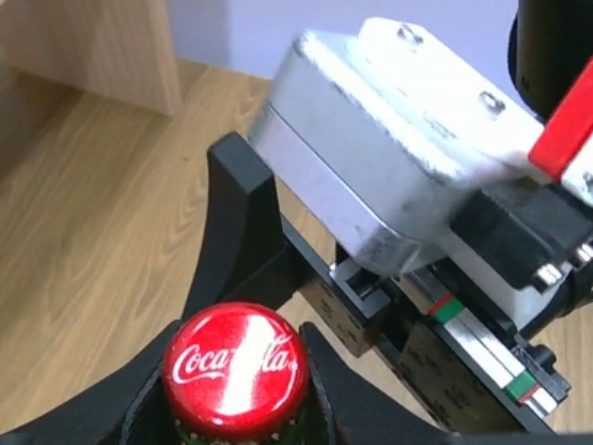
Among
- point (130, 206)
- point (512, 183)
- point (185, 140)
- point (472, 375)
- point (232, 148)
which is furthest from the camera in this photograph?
point (185, 140)

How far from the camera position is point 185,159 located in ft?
1.687

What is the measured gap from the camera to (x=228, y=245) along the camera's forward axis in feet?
0.581

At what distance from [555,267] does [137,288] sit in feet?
1.262

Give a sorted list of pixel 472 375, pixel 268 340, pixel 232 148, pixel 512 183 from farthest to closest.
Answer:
pixel 232 148 > pixel 472 375 > pixel 268 340 > pixel 512 183

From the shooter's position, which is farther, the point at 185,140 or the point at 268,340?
the point at 185,140

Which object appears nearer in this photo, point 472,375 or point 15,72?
point 472,375

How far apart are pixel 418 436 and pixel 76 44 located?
20.89 inches

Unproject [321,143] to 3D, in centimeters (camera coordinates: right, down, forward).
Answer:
(0.4, -1.3, 9.9)

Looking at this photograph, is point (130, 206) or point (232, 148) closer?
point (232, 148)

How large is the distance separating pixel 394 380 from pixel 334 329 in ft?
0.640

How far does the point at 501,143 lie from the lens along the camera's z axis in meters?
0.091

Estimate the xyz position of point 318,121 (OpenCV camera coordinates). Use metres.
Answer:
(0.004, -0.017, 0.099)

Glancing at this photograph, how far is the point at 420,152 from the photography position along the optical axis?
0.287 feet

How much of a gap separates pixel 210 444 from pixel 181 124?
0.465 metres

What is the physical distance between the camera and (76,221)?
470 mm

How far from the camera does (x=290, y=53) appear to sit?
0.101m

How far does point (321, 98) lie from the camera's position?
97mm

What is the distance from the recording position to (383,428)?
79 mm

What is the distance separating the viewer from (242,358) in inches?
4.27

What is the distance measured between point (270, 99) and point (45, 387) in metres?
0.353

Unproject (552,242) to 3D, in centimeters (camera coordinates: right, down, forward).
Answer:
(3.7, 0.3, 8.5)

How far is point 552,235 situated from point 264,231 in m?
0.102
